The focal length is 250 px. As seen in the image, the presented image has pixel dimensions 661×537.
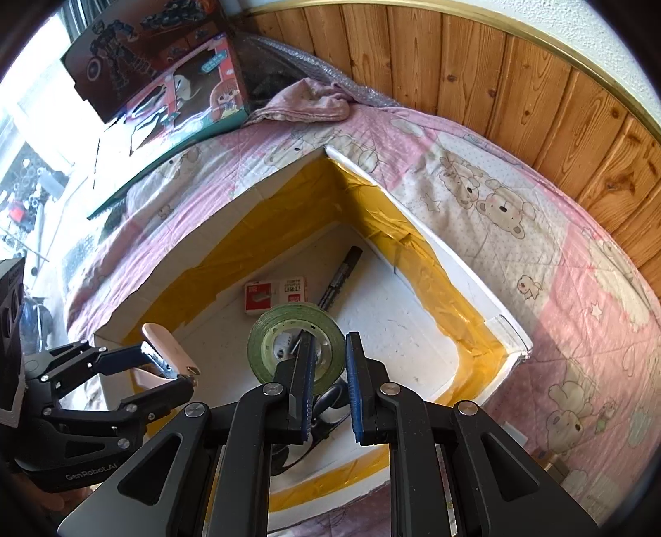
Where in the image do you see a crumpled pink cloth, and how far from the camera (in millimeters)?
(305, 105), 377 millimeters

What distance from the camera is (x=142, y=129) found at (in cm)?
39.8

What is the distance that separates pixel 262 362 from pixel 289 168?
157 mm

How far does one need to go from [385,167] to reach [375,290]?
0.18m

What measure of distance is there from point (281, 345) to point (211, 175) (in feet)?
1.29

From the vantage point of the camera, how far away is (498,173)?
0.954 ft

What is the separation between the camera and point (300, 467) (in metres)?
0.20

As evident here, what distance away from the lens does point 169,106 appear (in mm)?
385

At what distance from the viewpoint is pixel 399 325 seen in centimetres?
24.7

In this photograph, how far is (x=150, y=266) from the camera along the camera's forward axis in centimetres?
34.8

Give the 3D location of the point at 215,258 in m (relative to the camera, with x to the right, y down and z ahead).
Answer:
(-0.108, -0.015, 0.229)

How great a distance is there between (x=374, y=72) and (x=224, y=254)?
0.41 metres

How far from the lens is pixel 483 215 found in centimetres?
27.8

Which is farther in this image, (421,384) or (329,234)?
(329,234)

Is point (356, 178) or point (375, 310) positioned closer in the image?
point (356, 178)

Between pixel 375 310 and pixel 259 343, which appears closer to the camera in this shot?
pixel 259 343

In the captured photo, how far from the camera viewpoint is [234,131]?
0.39m

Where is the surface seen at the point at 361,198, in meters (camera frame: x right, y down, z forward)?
(0.029, -0.065, 0.211)

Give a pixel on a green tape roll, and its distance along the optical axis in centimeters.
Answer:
(264, 343), 11.5 centimeters
